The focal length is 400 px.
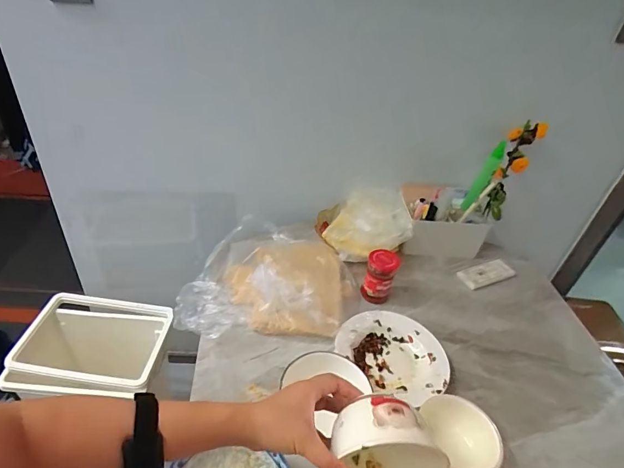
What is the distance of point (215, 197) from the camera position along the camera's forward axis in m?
1.139

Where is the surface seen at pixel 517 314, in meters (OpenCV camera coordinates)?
(0.455, 0.180, 0.936)

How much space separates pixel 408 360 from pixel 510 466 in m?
0.223

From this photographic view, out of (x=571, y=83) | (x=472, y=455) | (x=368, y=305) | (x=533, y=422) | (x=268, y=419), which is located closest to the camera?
(x=268, y=419)

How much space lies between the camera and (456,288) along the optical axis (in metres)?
0.996

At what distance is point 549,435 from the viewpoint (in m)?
0.725

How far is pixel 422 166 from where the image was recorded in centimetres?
122.5

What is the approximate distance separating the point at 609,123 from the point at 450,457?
94.0 cm

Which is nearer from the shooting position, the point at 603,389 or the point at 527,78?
the point at 603,389

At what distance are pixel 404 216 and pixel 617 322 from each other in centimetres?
93.2

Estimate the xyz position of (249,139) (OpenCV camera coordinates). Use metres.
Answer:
(-0.161, -0.240, 0.998)

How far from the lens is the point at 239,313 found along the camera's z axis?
838 mm

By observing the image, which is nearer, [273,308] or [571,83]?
[273,308]

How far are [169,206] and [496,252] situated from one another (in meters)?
0.929

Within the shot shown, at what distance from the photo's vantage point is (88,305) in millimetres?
1101

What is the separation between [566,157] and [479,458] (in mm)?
892

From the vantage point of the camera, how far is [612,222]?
4.030 ft

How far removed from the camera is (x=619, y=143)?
110.3cm

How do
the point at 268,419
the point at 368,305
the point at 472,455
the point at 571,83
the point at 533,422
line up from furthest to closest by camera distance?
the point at 571,83 → the point at 368,305 → the point at 533,422 → the point at 472,455 → the point at 268,419

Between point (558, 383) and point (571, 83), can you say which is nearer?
point (558, 383)

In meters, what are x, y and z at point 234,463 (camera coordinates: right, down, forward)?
(-0.121, 0.354, 0.605)

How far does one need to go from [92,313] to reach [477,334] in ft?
3.330

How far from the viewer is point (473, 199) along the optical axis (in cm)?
100.9
